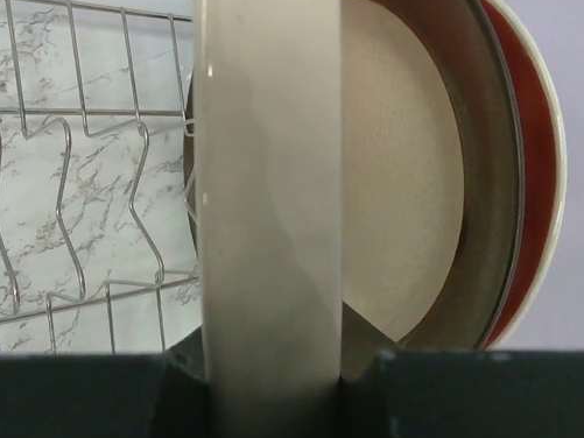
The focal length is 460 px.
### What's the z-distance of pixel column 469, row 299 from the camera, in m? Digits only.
0.164

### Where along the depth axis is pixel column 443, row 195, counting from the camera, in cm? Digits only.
17.8

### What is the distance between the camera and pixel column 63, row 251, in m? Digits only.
0.274

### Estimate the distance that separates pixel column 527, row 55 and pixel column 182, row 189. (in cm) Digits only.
22.7

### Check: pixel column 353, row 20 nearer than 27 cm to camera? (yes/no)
Yes.

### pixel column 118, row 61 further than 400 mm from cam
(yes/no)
No.

